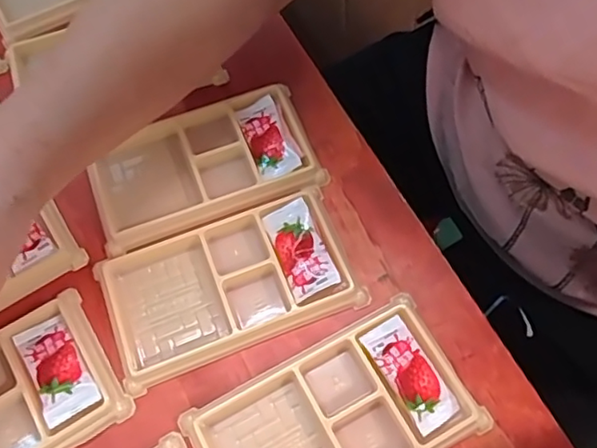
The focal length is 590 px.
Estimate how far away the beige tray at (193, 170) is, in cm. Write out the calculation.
Edges: (96, 203), (304, 130)
Actual span ≈ 13.6 cm
Span in the image = sqrt((304 - 96)^2 + (203 - 130)^2) = 220 px
Distance = focal length * actual span / span in the image = 590 * 13.6 / 220 = 36.5 cm
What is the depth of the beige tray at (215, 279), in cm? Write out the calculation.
Edges: (113, 335), (339, 244)
Actual span ≈ 13.7 cm
Span in the image = sqrt((339 - 113)^2 + (335 - 244)^2) = 244 px
Distance = focal length * actual span / span in the image = 590 * 13.7 / 244 = 33.1 cm
